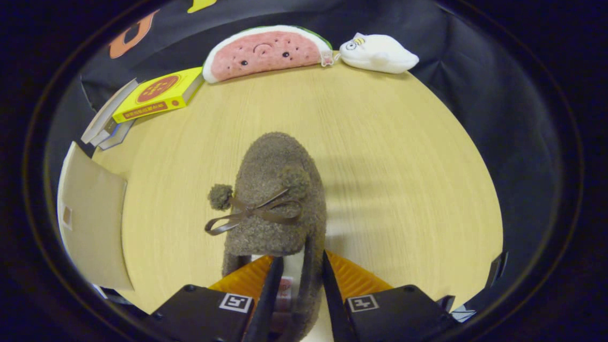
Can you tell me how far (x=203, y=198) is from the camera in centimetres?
18.7

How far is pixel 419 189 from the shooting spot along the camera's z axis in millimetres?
181

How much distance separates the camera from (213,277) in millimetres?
135

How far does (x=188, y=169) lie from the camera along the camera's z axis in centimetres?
21.1

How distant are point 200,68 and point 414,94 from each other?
1.847ft

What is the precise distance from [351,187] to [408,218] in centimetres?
8.0

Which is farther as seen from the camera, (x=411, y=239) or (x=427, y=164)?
(x=427, y=164)

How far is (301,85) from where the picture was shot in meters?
0.305

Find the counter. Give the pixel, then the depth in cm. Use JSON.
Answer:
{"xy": [396, 160], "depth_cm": 20.5}

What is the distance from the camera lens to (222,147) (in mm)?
228

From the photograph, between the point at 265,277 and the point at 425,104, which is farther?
the point at 425,104

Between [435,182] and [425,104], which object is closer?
[435,182]

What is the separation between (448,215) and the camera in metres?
0.159

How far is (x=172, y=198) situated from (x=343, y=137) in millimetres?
260

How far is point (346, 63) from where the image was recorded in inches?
13.95

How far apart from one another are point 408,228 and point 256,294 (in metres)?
0.169

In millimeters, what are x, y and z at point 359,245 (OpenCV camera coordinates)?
(57, 85, 153)

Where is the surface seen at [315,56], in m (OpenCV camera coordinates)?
(0.025, -0.309, 0.315)
